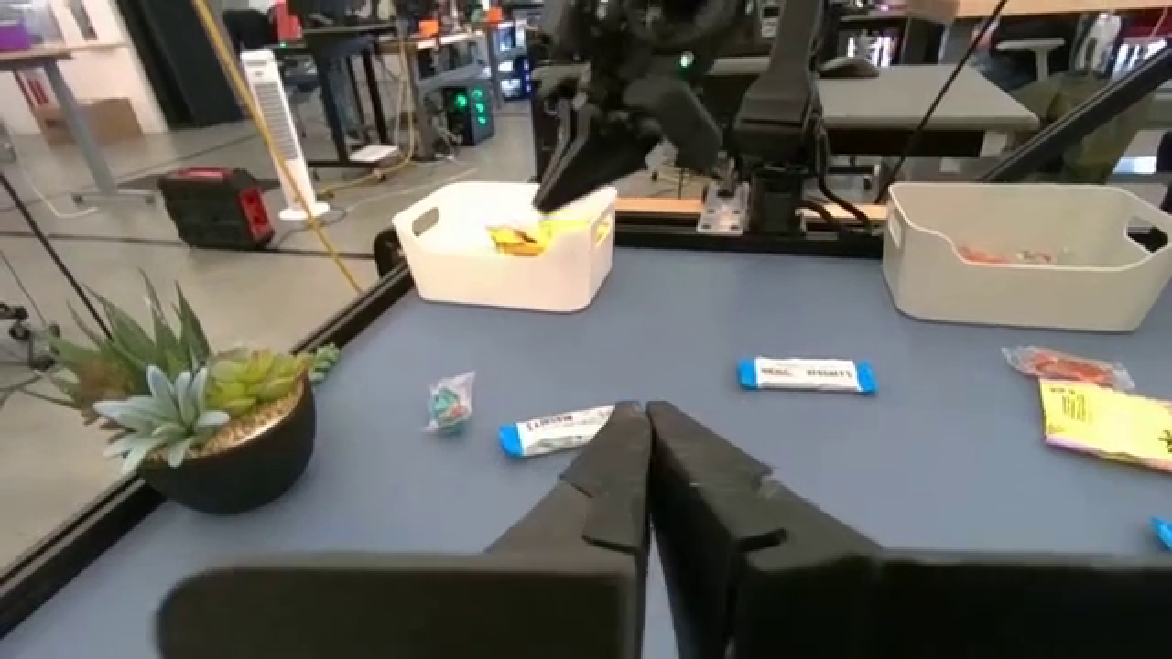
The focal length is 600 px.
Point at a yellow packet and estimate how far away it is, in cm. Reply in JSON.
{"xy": [1108, 423], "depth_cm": 35.8}
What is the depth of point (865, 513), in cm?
32.4
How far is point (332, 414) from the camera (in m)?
0.431
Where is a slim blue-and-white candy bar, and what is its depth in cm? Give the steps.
Pixel: (762, 374)
Edge pixels: (738, 372), (872, 377)
Span in the image = √((872 − 738)² + (377 − 372)²) = 134 px
Physical span ≈ 9.3 cm
Depth = focal length × physical span / span in the image = 600 × 9.3 / 134 = 41.6 cm
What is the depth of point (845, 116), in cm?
90.2
